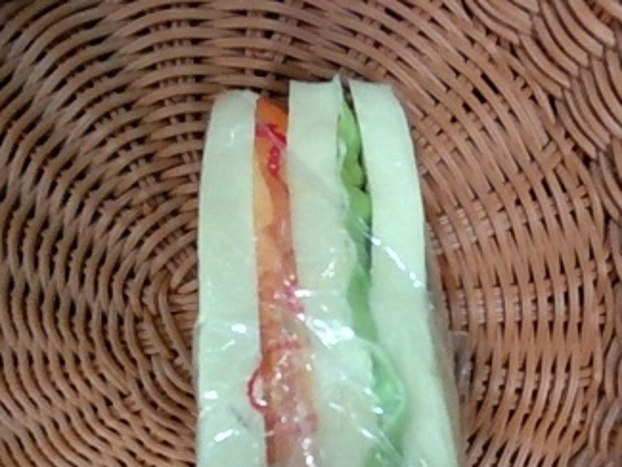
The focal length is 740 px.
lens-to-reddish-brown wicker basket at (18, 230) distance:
23.1 centimeters
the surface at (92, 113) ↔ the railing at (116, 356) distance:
not in frame
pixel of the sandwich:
(328, 422)
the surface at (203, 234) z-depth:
15.3 centimeters
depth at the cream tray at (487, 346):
not in frame
